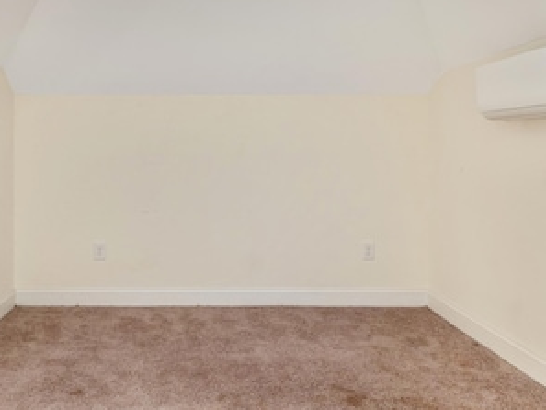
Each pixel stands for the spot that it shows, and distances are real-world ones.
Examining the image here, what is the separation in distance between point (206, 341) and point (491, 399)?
126 cm

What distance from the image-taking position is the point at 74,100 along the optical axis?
110 inches

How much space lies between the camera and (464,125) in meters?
2.79

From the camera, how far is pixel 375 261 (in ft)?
10.7

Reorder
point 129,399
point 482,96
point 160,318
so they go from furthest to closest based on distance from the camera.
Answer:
point 160,318 → point 482,96 → point 129,399

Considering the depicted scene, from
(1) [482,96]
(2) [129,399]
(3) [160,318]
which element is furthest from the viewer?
(3) [160,318]

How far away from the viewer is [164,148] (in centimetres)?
295

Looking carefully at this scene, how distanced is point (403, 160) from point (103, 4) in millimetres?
2098

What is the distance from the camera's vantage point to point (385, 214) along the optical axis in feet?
10.6

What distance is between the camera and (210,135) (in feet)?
9.80

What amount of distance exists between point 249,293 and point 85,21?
196 cm

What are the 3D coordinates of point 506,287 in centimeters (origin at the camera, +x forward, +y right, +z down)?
(254, 107, 36)

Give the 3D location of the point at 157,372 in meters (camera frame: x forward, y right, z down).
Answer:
(2.17, -0.54, 0.74)

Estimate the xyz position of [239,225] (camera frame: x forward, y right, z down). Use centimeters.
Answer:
(310, -24, 12)

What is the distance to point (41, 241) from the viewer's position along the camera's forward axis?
287 cm

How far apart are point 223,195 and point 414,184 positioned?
4.04ft

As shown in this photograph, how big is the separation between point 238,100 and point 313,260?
1145mm

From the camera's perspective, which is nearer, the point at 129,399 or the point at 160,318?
the point at 129,399

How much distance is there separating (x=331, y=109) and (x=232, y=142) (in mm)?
677

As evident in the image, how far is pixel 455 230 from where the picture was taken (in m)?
2.96

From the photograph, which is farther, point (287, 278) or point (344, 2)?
point (287, 278)

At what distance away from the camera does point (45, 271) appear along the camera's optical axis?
2898 mm

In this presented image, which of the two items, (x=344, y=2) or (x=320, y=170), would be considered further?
(x=320, y=170)
